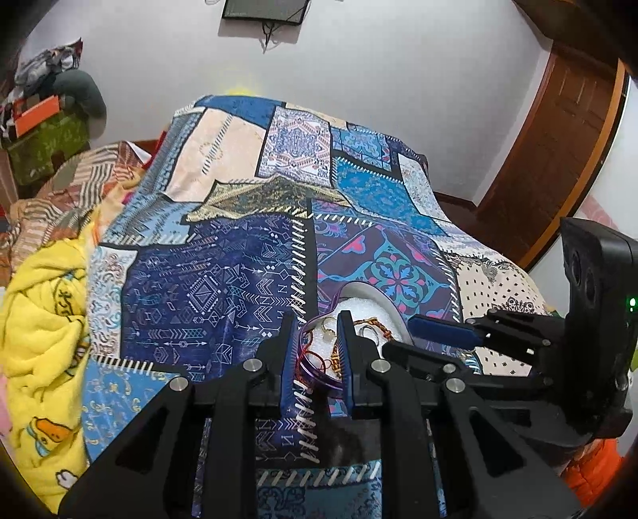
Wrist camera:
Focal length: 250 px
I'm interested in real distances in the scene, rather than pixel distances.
How far do you reckon the point at (386, 99) is from the point at (393, 394)?
Around 1.571m

Find the distance between the point at (133, 387) and the camera.
Around 0.159m

Where along the depth axis is the point at (457, 188), counting from the camera?
Around 1.859m

Which is farther away in this picture, the point at (393, 394) or the point at (386, 99)?
The point at (386, 99)

